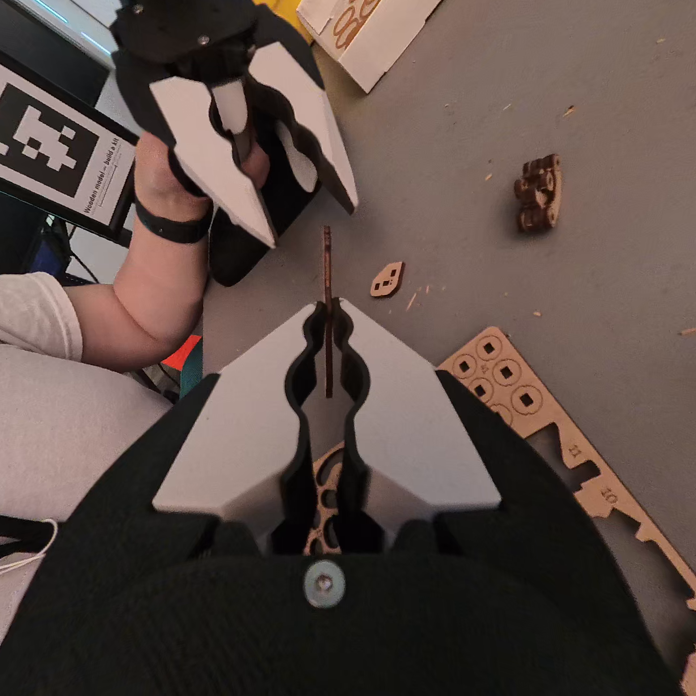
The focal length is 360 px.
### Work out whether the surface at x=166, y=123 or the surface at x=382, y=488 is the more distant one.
surface at x=166, y=123

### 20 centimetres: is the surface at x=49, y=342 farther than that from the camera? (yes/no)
Yes

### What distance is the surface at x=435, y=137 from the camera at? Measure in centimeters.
20.8

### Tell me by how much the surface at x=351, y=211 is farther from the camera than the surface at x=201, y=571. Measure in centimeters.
11.9

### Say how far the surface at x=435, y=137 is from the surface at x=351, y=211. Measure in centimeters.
8.4

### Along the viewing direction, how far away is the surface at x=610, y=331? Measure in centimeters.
12.4

